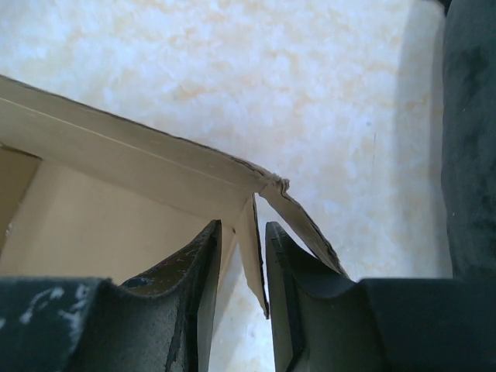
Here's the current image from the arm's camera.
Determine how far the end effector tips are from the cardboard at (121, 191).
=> 27.8 cm.
